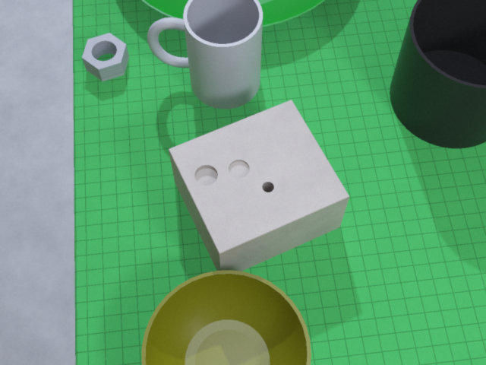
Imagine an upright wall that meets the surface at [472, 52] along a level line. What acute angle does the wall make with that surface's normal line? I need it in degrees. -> 87
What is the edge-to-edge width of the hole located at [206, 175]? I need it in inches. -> 0.7
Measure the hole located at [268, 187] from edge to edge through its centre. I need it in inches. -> 0.4
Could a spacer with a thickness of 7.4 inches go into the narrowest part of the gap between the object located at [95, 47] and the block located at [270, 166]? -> No
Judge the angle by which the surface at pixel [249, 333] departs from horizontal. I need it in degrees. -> 3
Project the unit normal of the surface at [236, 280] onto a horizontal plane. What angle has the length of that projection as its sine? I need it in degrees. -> 68
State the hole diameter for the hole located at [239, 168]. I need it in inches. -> 0.7
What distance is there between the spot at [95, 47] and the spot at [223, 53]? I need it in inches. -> 6.2
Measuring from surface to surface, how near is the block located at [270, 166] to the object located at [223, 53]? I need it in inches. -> 1.9
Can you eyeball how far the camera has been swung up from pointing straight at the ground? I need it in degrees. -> 27
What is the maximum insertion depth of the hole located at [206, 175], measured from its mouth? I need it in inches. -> 0.2
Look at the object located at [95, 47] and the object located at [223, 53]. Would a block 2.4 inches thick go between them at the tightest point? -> No
